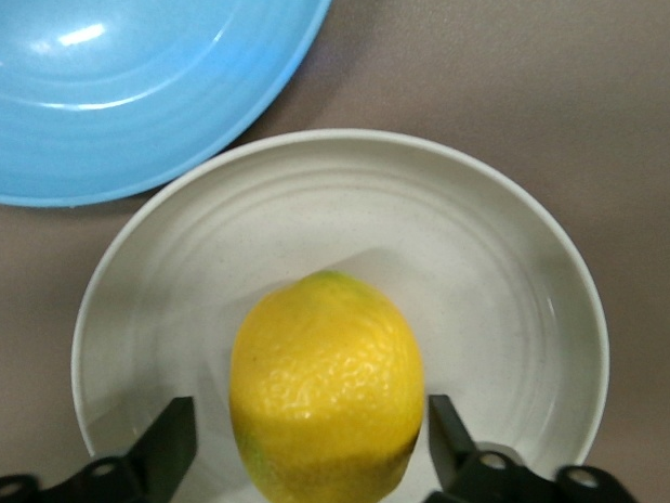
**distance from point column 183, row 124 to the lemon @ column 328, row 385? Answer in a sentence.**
The vector from point column 183, row 124 to the lemon @ column 328, row 385 has a length of 94 mm.

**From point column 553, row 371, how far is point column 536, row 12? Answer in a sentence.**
The segment joining point column 553, row 371 and point column 536, row 12 has a length of 128 mm.

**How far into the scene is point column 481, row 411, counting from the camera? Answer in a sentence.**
The z-distance from the camera to point column 481, row 411 is 166 mm.

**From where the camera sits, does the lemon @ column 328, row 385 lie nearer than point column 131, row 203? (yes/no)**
yes

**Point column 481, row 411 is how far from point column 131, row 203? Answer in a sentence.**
Going straight from point column 131, row 203 to point column 481, row 411 covers 158 mm.

